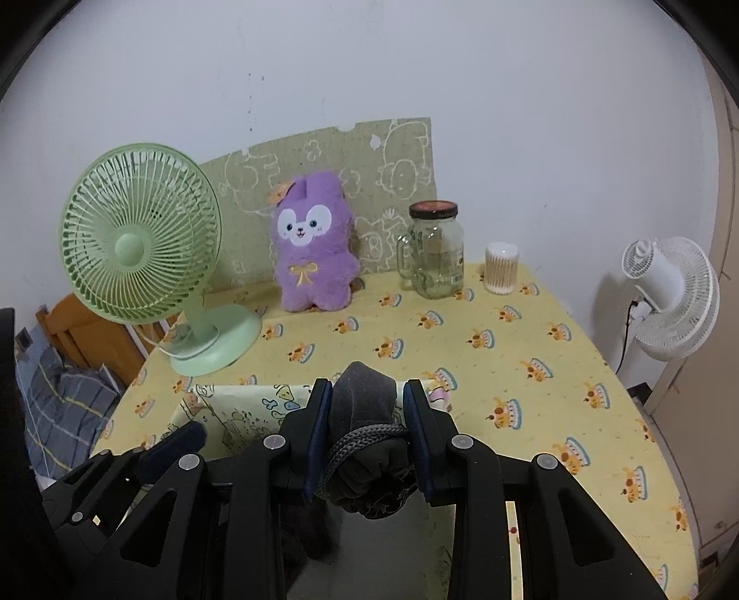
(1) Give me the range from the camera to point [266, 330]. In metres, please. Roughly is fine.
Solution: ~0.43 m
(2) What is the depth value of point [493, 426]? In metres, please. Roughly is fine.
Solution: ~0.24 m
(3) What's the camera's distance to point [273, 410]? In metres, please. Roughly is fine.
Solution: ~0.19 m
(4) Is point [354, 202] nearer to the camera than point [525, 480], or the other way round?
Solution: point [525, 480]
